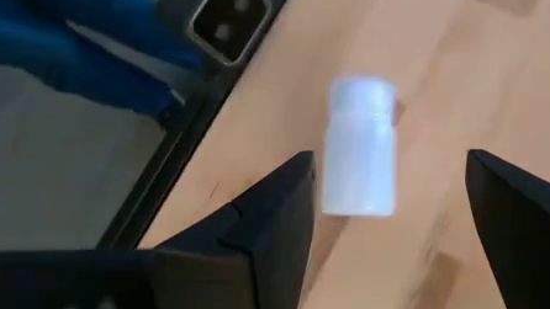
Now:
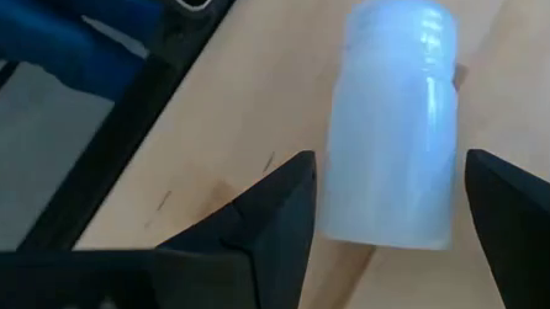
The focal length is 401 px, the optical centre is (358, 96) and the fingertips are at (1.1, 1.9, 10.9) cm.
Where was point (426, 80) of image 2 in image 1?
[376, 125]
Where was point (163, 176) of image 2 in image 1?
[211, 174]
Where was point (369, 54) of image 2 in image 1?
[344, 112]
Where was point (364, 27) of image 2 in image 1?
[342, 95]
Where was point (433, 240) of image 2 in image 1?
[384, 210]
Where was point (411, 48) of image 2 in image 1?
[368, 108]
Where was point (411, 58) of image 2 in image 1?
[368, 114]
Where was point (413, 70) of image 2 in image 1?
[370, 120]
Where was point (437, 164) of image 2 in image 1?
[385, 169]
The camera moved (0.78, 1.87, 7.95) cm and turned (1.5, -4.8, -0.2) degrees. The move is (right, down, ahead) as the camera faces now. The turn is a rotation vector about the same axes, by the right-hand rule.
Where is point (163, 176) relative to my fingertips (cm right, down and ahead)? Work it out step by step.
In image 1: (211, 174)
Lens distortion: small
Without the rotation = (211, 174) rotated by (-1.5, 4.8, 0.2) degrees = (247, 182)
Disparity in x = 247 - 163 = 84 px
Pixels from centre = 247 - 358 = -111 px
Depth = (focal length * move right - pixels from centre * move ahead) / disparity = (401 * 0.78 - (-111) * 7.95) / 84 = (312.78 - (-882.45)) / 84 = 1195.23 / 84 = 14.2 cm
Right of the camera = (x - centre x) * depth / focal length = (163 - 358) * 14.2 / 401 = -6.9 cm
Down from the camera = (y - centre y) * depth / focal length = (176 - 96) * 14.2 / 401 = 2.8 cm
From the fingertips = (right, down, depth) - fingertips = (-6.9, 2.8, 14.2) - (1.1, 1.9, 10.9) = (-8.0, 0.9, 3.3) cm
Between the fingers? no
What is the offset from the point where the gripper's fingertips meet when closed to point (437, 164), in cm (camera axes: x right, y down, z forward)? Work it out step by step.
In image 1: (385, 169)
Lens distortion: small
Without the rotation = (385, 169) rotated by (-1.5, 4.8, 0.2) degrees = (419, 181)
Disparity in x = 419 - 437 = -18 px
Pixels from centre = 419 - 358 = 61 px
Depth = (focal length * move right - pixels from centre * move ahead) / disparity = (401 * 0.78 - 61 * 7.95) / (-18) = (312.78 - 484.95) / (-18) = -172.17 / (-18) = 9.6 cm
Right of the camera = (x - centre x) * depth / focal length = (437 - 358) * 9.6 / 401 = 1.9 cm
Down from the camera = (y - centre y) * depth / focal length = (164 - 96) * 9.6 / 401 = 1.6 cm
From the fingertips = (right, down, depth) - fingertips = (1.9, 1.6, 9.6) - (1.1, 1.9, 10.9) = (0.8, -0.3, -1.3) cm
Between the fingers? yes
